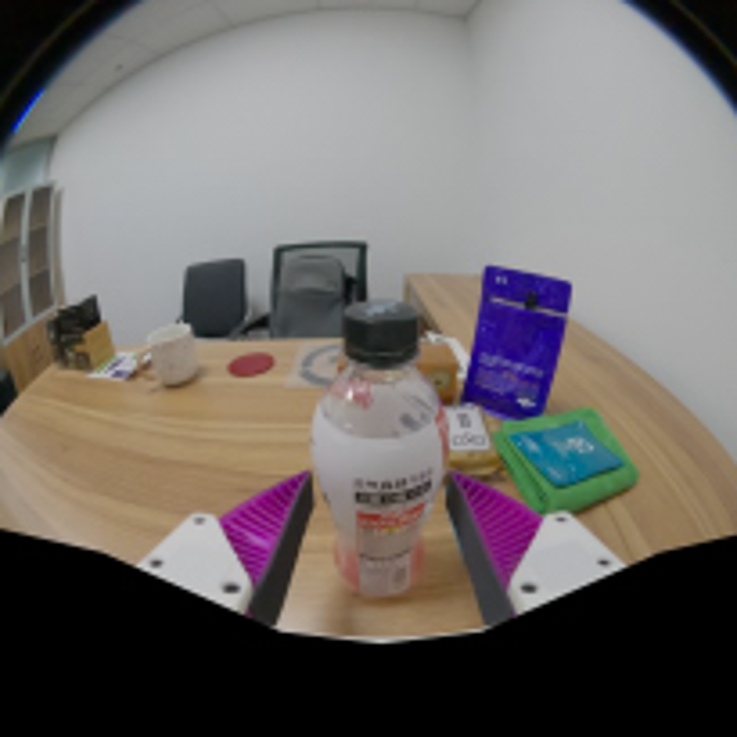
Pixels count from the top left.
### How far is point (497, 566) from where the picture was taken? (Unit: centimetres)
7.8 cm

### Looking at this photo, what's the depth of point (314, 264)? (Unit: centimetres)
117.1 cm

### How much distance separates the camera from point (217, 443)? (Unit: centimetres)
35.7 cm

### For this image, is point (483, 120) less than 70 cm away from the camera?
no

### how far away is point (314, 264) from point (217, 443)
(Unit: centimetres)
95.7 cm

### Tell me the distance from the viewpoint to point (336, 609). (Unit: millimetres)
183 mm

